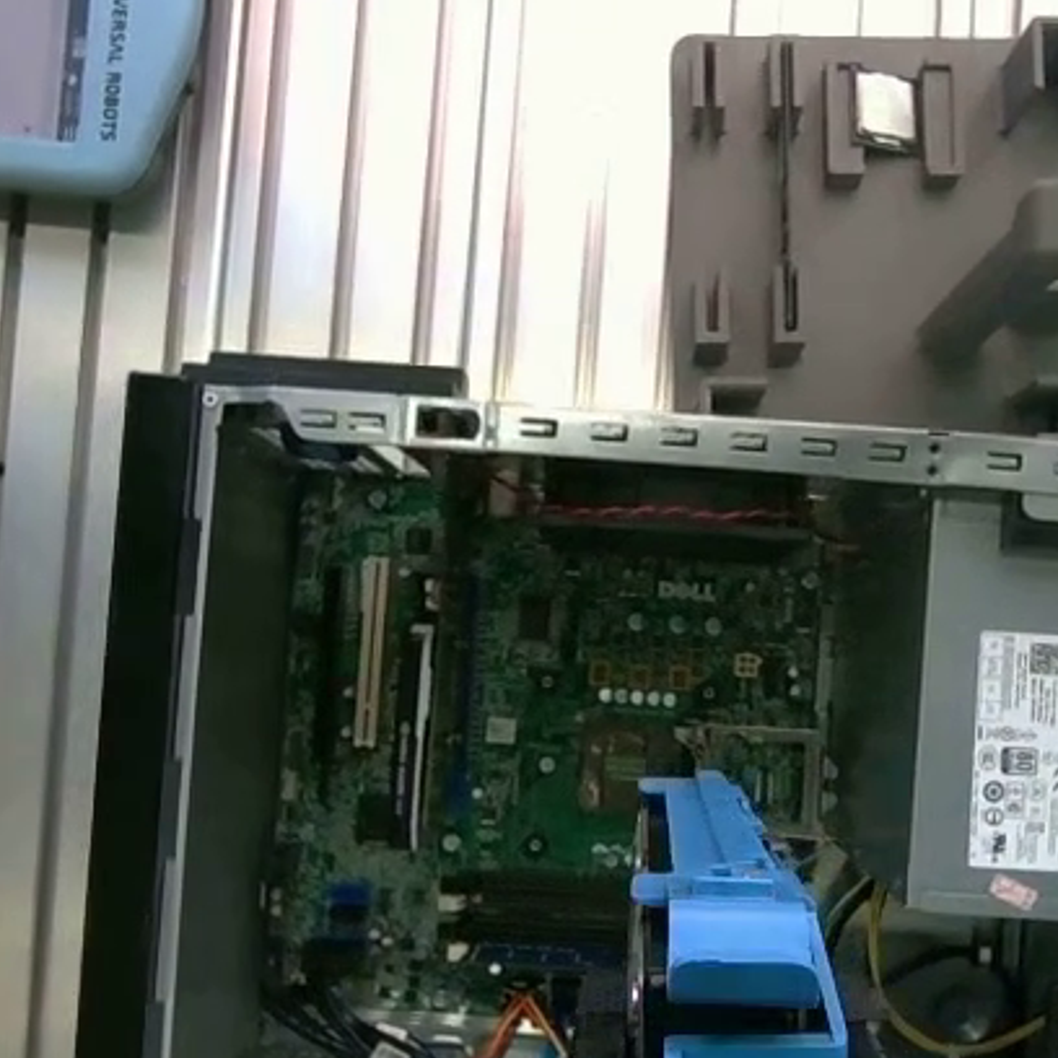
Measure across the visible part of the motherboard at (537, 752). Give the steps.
Actual span ≈ 24.5 cm
Edges: (285, 732), (825, 776)
Apparent span = sqrt((825 - 285)^2 + (776 - 732)^2) = 542 px
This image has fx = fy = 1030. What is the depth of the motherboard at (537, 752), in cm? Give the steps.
Distance from the camera = focal length * actual span / apparent span = 1030 * 24.5 / 542 = 46.6 cm
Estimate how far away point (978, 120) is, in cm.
49.6
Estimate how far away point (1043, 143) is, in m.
0.497
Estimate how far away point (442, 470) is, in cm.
47.1
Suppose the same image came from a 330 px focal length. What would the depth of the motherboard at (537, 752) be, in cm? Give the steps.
Distance from the camera = focal length * actual span / apparent span = 330 * 24.5 / 542 = 14.9 cm
